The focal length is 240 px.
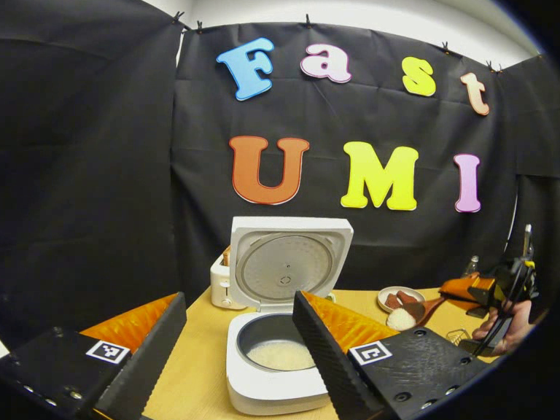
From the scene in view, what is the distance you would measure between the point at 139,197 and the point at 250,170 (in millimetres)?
424

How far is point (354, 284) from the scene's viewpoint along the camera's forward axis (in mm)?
876

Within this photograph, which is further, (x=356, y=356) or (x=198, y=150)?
(x=198, y=150)

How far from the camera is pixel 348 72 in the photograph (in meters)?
0.763

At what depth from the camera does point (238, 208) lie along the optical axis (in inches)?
34.43

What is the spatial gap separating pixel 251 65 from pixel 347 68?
1.287ft

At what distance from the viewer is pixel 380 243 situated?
85.4cm

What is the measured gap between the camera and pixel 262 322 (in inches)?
16.85

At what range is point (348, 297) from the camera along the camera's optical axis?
738mm

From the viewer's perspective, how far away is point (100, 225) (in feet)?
1.900

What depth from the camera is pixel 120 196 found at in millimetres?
639

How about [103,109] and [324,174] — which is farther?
[324,174]

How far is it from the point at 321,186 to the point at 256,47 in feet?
2.336

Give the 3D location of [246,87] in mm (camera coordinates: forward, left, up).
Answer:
(787, 119, 541)

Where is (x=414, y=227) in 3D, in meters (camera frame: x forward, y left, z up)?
(0.847, -0.559, -0.090)

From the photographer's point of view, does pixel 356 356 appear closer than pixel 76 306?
Yes

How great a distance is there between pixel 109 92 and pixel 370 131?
0.955m
